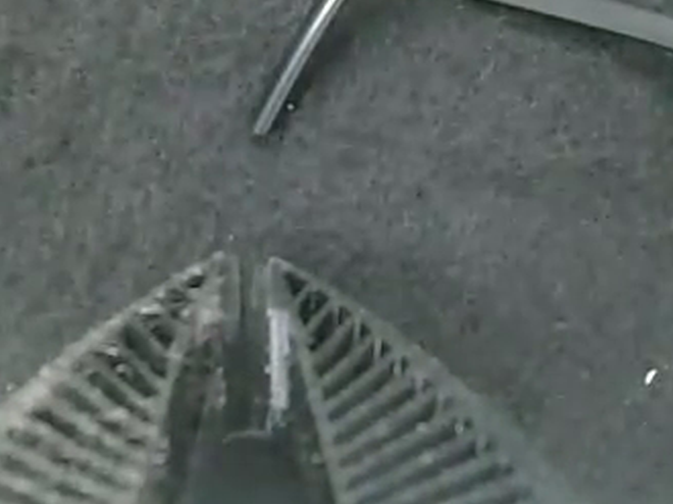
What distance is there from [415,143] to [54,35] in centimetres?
5.9

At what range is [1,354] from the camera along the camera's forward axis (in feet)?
0.453

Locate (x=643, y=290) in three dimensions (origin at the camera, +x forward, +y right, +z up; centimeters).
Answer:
(15.5, 5.1, -0.6)

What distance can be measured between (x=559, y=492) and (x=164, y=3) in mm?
92

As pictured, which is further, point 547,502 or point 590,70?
point 590,70

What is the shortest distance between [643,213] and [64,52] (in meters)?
0.098

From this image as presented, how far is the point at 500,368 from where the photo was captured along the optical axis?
0.151 m

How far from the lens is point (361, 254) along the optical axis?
0.147 meters

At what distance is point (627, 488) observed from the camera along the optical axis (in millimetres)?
155

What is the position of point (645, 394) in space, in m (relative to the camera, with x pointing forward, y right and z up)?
(0.156, 0.051, -0.024)

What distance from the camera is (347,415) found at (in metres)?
0.105

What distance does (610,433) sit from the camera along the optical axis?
155mm

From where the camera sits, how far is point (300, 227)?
14.5cm

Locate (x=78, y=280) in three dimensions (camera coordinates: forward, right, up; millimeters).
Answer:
(140, -39, -4)

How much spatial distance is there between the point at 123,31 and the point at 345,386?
0.067 m

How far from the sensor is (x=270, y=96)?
5.59 inches

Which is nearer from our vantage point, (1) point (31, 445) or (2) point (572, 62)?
(1) point (31, 445)

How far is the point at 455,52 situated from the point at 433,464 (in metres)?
0.075

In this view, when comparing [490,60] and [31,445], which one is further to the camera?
[490,60]

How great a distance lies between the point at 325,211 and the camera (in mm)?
146
